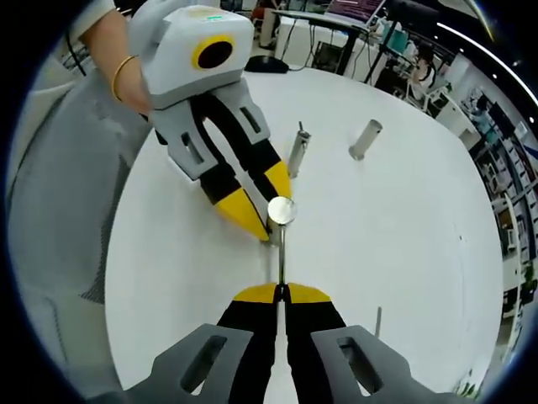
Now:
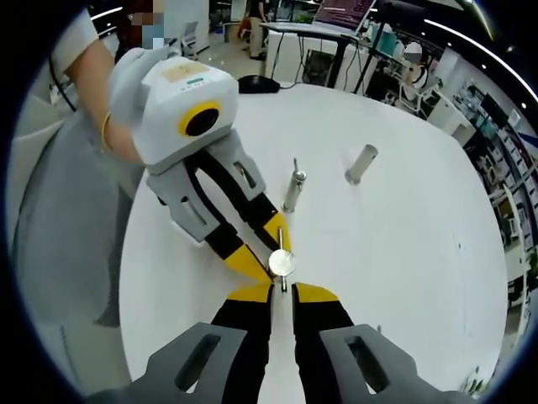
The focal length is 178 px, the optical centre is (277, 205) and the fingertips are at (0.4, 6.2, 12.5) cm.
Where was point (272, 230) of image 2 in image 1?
[273, 178]
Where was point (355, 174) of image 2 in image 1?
[358, 150]
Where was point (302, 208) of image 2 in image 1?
[304, 173]
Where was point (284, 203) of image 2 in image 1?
[287, 166]
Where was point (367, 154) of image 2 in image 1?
[371, 129]
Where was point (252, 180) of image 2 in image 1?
[257, 126]
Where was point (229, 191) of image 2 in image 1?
[233, 137]
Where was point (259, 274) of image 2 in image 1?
[256, 228]
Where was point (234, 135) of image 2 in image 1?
[243, 83]
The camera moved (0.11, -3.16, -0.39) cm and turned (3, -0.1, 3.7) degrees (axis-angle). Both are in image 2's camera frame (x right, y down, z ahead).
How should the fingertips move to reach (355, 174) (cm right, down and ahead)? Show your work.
Match in image 1: (358, 150)
Lens distortion: too large to triangulate
Depth ≈ 23.8 cm
Right of the camera ≈ 11.2 cm
Down from the camera ≈ -4.4 cm
From the fingertips = (right, down, depth) - fingertips = (11.2, -4.4, 23.8) - (0.4, 6.2, 12.5) = (10.8, -10.6, 11.3) cm
Would closing now pinch that exact spot? no
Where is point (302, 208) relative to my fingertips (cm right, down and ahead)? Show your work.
Match in image 1: (304, 173)
Lens distortion: small
With the camera's turn undone = (304, 173) rotated by (-3, 0.1, -3.7) degrees = (302, 181)
Parallax in y = 181 - 208 = -27 px
Pixels from centre = 181 - 205 = -24 px
Depth = (focal length × move down - pixels from centre × move ahead) / parallax = (178 × (-3.16) - (-24) × (-0.39)) / (-27) = (-562.48 - 9.36) / (-27) = -571.84 / (-27) = 21.2 cm
Right of the camera = (x - centre x) × depth / focal length = (302 - 277) × 21.2 / 178 = 3.0 cm
Down from the camera = (y - centre y) × depth / focal length = (208 - 205) × 21.2 / 178 = 0.4 cm
From the fingertips = (right, down, depth) - fingertips = (3.0, 0.4, 21.2) - (0.4, 6.2, 12.5) = (2.6, -5.8, 8.7) cm
Would closing now pinch that exact spot? no
